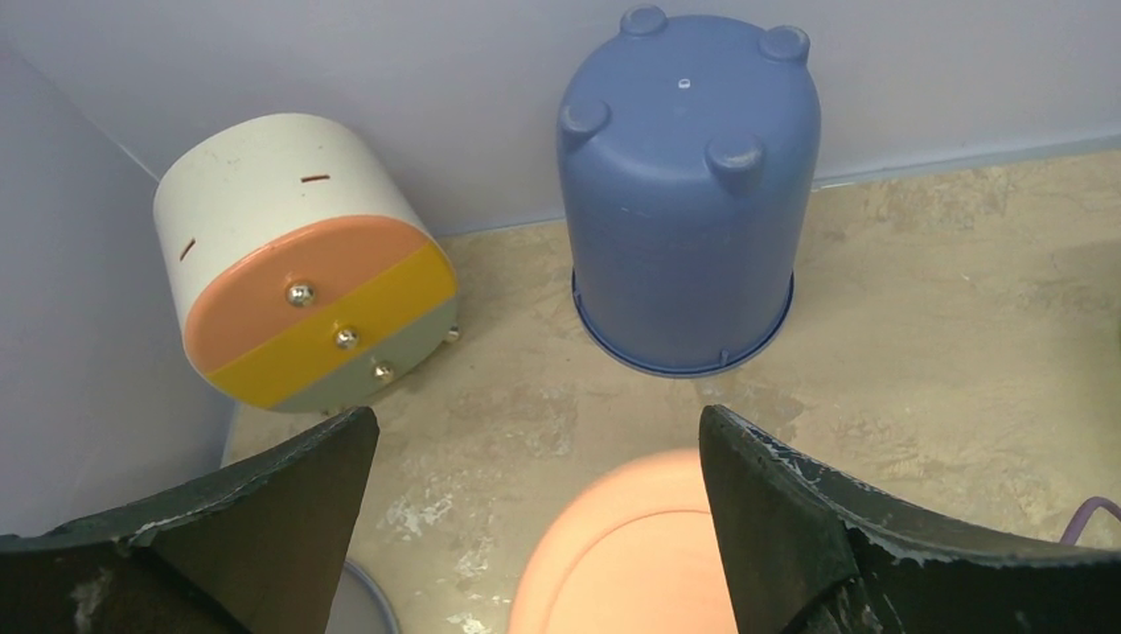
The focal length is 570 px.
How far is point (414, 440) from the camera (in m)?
0.605
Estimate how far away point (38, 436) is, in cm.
47.3
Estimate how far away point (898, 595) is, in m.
0.062
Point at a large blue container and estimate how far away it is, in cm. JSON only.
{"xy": [690, 111], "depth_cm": 39.9}
